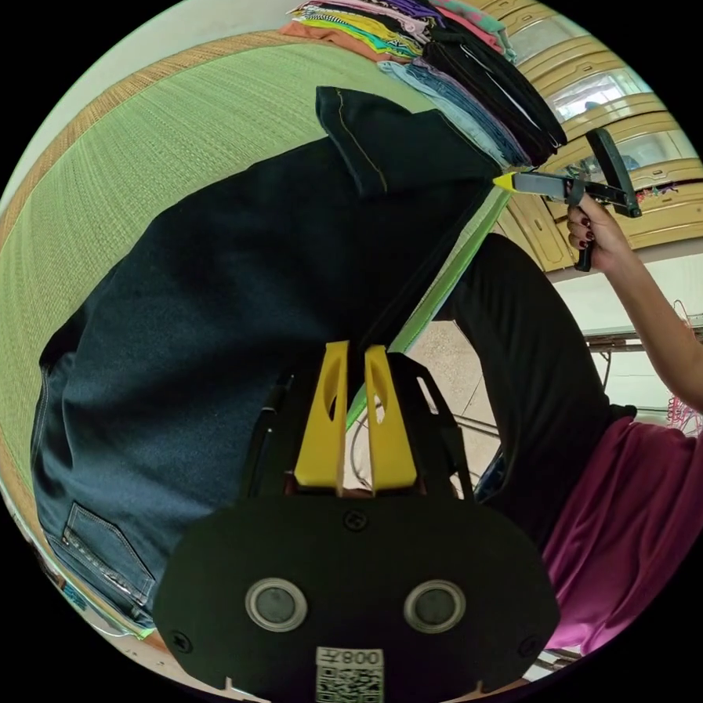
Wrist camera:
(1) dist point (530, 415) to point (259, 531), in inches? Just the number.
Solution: 14.8
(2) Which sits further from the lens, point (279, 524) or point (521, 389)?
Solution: point (521, 389)
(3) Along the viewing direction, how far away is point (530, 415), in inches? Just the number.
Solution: 10.3
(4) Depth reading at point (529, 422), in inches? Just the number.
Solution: 10.3
